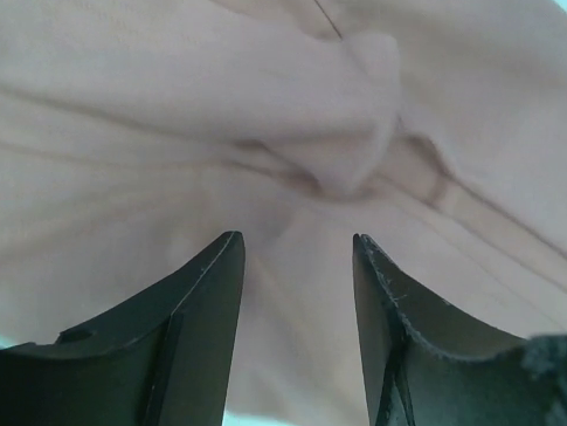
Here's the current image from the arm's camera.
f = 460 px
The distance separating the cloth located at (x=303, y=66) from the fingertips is 6.7cm.
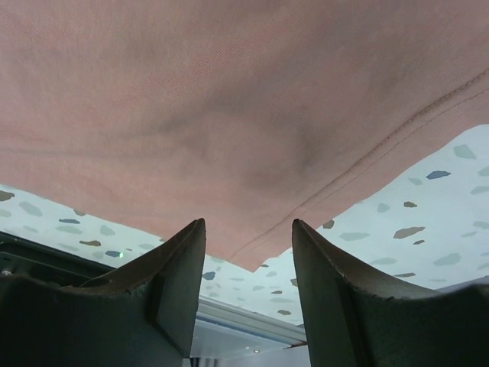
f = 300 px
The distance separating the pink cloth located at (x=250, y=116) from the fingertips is 5.2cm.
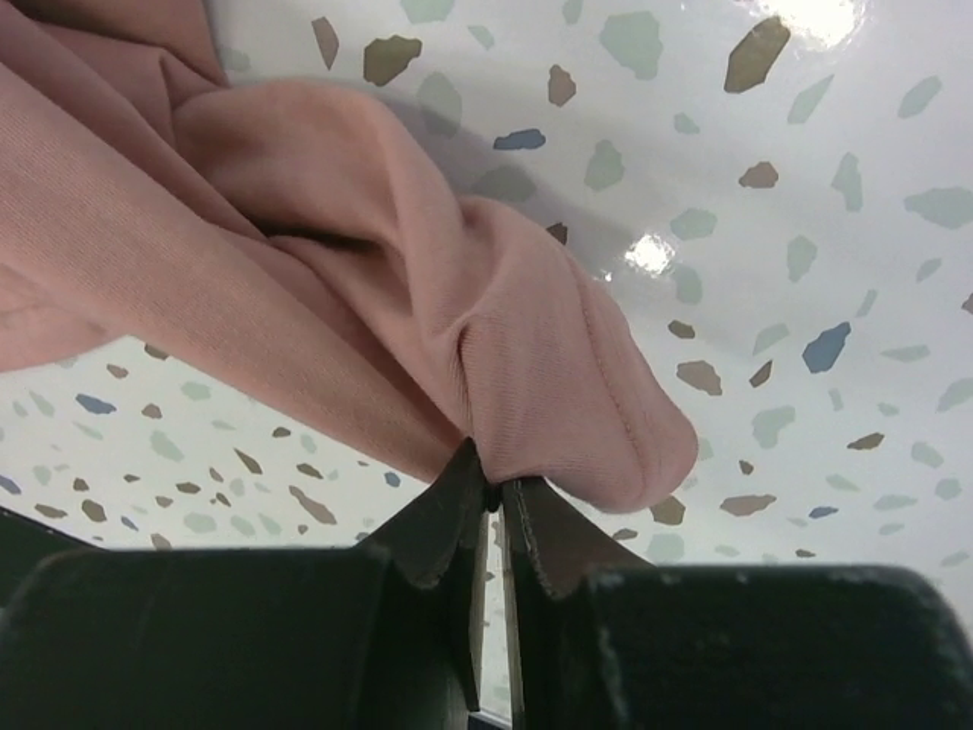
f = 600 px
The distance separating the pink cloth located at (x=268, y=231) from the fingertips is 11.0cm.
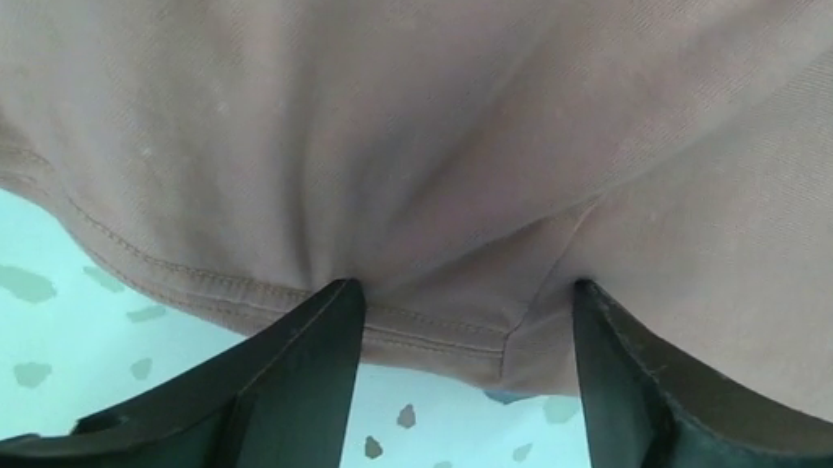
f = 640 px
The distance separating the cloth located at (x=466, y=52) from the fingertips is 5.6cm.
